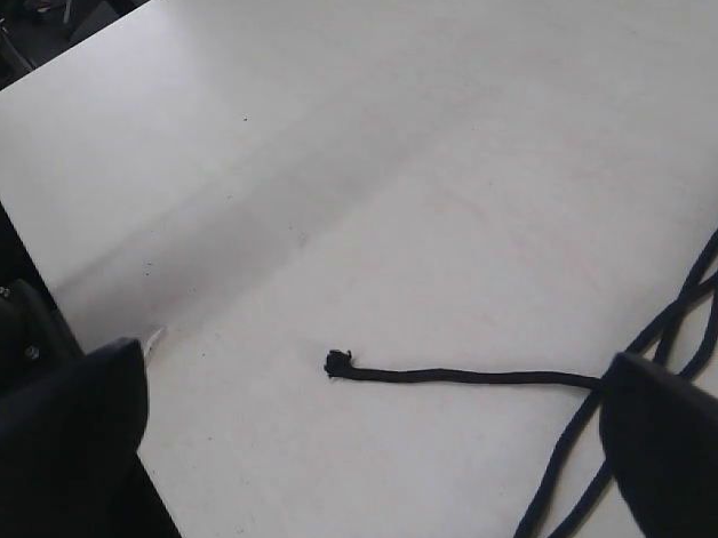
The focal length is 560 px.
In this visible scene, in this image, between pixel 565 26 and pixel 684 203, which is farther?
pixel 565 26

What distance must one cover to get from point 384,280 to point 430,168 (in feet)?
0.361

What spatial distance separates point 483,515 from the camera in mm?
301

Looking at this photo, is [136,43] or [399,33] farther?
[136,43]

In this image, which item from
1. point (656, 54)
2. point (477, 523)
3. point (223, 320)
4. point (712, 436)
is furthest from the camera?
point (656, 54)

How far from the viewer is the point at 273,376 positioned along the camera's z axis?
37.5 cm

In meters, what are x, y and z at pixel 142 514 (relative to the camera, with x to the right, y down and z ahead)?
(-0.128, 0.145, 0.343)

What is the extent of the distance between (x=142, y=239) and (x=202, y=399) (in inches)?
6.70

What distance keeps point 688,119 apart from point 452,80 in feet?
0.630

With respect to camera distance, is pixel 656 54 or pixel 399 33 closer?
pixel 656 54

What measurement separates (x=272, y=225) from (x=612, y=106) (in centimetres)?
28.5

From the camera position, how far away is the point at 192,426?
14.50 inches

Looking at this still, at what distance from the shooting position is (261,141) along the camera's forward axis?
0.518 m

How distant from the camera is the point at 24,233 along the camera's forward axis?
0.518m

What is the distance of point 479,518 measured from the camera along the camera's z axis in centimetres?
30.1

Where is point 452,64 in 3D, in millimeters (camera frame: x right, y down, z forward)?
(87, -190, 519)

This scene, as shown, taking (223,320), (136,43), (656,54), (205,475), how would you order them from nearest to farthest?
(205,475) → (223,320) → (656,54) → (136,43)

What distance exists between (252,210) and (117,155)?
183 mm

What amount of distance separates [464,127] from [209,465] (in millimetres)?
320

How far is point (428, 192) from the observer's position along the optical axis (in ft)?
1.428

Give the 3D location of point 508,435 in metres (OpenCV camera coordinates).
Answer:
(0.083, 0.093, 0.320)

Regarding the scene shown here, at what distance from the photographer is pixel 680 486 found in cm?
9.5

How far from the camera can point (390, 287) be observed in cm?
39.3
